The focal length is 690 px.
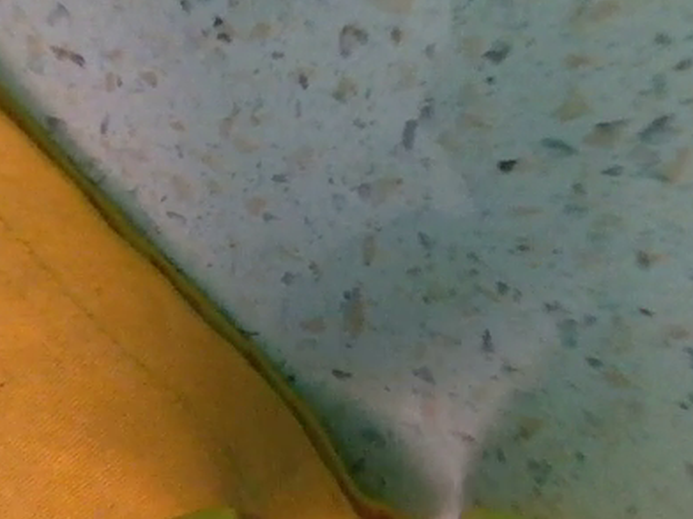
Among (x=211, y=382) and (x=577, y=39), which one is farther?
(x=211, y=382)

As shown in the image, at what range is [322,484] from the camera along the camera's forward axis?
94mm

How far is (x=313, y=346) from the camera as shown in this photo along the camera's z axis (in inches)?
3.64

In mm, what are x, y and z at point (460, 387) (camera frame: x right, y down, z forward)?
(14, 16, 88)

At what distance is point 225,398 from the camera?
96 millimetres

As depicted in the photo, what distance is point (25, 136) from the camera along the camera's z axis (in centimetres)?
9.5

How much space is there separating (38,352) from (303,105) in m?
0.06

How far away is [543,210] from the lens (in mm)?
79

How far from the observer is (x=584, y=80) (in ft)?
0.24

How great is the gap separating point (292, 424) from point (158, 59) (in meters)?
0.05

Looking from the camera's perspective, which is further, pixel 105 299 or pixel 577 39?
pixel 105 299

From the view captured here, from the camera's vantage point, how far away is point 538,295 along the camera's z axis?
8.2 cm

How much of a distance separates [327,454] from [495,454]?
0.02 m

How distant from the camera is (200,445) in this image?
0.10m

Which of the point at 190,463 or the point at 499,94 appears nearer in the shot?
the point at 499,94

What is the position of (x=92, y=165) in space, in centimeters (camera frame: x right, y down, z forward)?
(-3.5, -1.3, 9.5)

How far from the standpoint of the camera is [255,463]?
9.6 centimetres

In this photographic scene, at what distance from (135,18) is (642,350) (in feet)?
0.24

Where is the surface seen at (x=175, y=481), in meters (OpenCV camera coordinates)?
(-0.025, 0.033, 0.101)

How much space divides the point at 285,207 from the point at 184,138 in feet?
0.05
